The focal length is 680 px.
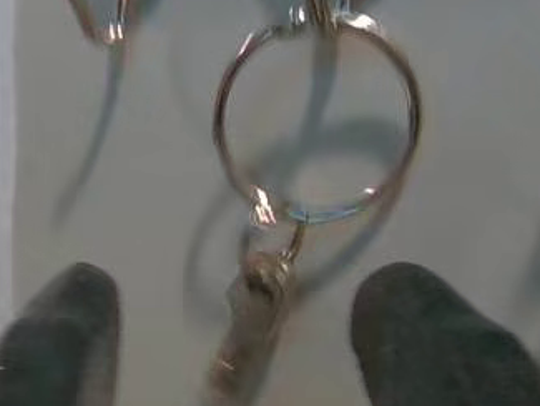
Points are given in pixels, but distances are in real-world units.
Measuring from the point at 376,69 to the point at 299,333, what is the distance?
0.196ft

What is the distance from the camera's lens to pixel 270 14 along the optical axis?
154 millimetres

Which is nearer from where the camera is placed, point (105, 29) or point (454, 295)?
point (454, 295)

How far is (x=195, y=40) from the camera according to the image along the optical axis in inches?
6.50

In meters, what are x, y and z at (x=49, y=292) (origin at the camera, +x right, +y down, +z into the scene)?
(-0.029, 0.012, 0.084)

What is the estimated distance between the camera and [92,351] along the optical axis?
0.073 m

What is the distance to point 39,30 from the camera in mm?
195

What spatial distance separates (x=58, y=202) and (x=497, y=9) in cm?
12.8

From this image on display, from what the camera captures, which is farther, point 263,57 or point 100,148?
point 100,148

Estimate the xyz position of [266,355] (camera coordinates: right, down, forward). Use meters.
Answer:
(-0.001, 0.036, 0.158)

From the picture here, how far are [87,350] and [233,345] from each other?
93mm

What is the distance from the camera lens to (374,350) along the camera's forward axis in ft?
0.335

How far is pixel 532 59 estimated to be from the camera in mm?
128

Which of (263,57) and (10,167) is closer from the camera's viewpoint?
(263,57)

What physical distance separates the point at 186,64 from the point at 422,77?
0.193ft

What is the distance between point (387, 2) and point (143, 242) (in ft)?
0.277

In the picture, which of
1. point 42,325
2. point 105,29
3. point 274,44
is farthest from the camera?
point 105,29

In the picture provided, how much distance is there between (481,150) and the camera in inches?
5.23

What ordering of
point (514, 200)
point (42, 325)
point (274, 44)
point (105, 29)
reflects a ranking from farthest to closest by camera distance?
1. point (105, 29)
2. point (274, 44)
3. point (514, 200)
4. point (42, 325)

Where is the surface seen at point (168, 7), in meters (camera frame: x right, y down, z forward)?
(-0.026, -0.048, 0.169)

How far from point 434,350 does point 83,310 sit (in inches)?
1.63

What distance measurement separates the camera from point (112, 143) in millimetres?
182

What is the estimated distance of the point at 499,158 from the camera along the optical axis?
131 millimetres
